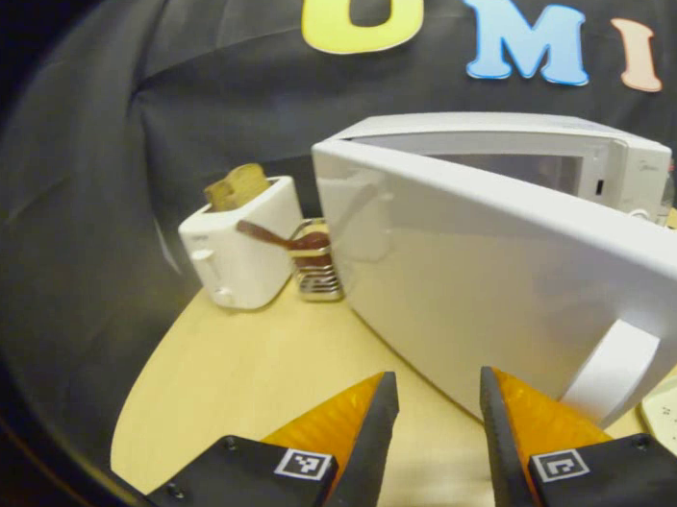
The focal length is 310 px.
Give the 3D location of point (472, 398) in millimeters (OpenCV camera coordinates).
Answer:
(107, 148, 224)

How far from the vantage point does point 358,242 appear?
304 millimetres

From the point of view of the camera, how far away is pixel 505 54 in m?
0.546

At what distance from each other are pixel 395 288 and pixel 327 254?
7.29 inches

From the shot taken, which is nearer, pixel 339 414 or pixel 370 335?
pixel 339 414

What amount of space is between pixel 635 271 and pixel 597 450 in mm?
73

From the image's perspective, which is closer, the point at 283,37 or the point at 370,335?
the point at 370,335

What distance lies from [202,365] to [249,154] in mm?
601

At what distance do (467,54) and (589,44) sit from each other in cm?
38.7

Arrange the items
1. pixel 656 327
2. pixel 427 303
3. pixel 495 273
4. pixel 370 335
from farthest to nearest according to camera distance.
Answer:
pixel 370 335 > pixel 427 303 > pixel 495 273 > pixel 656 327

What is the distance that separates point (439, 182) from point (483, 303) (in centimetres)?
8.3

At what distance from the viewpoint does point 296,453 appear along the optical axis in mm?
76

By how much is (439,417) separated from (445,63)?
822 mm

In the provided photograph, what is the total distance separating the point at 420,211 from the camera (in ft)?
0.602

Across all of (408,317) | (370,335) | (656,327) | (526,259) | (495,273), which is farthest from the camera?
(370,335)

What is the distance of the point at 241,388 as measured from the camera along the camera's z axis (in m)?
0.349

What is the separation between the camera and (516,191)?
12.3 cm

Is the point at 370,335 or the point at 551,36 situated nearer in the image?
the point at 370,335

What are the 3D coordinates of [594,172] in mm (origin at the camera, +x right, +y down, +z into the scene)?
(297, -115, 259)

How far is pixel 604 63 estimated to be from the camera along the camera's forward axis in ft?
1.485

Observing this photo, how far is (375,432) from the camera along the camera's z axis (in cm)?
9.4

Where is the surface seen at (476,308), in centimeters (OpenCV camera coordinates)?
(8.1, 3.9, 16.7)

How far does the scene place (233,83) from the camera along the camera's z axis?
2.183 ft
